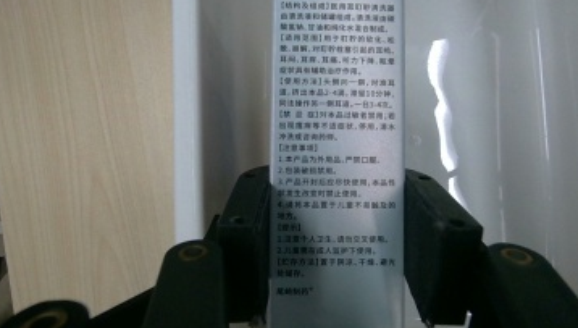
Checking: how far is the spot at (71,96) from my camera right now in centimeters? Leave out the unit. 23.9
Checking: how far is the spot at (452,50) from my camera right now in centimeters? Leave out the unit. 21.1
Checking: how far is the spot at (330,309) from my camera right now in centimeters? Leave out the unit. 7.5
